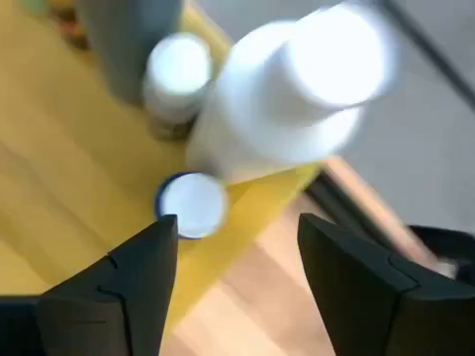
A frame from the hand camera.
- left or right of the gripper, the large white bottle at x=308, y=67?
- I'd say right.
